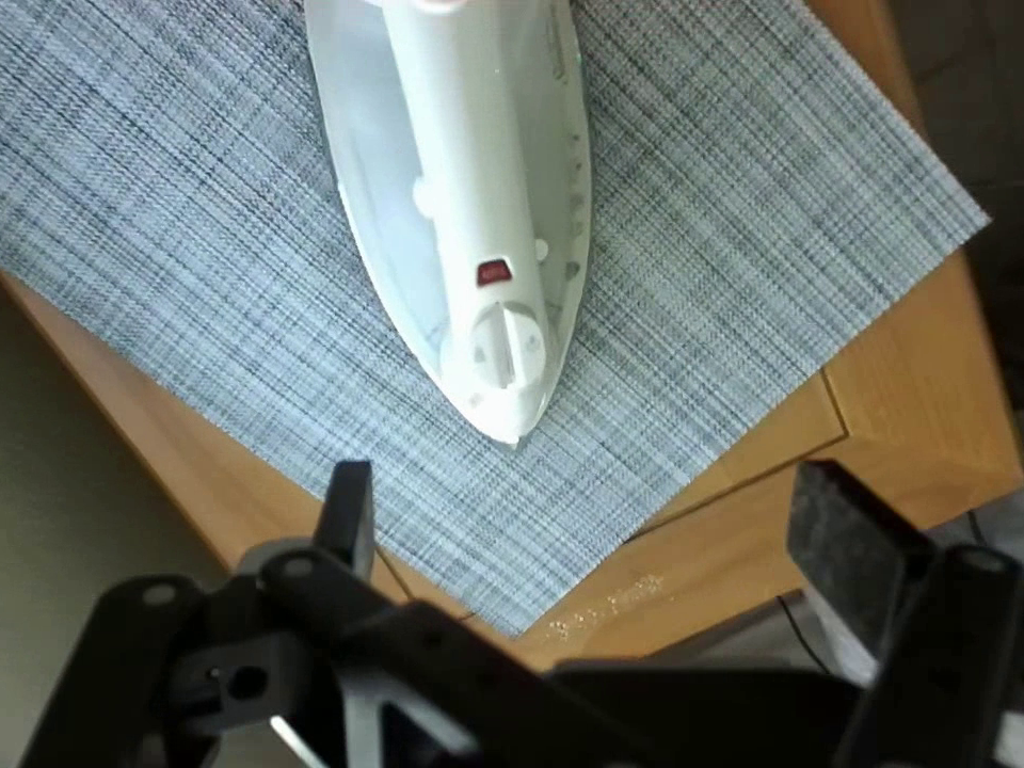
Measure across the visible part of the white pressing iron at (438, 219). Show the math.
Physical span ≈ 10.2 cm
Endpoints: (351, 229), (590, 202)
Span in the image = √((590 − 351)² + (229 − 202)²) = 241 px
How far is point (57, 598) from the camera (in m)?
0.387
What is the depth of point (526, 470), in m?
0.420
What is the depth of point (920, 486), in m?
0.427
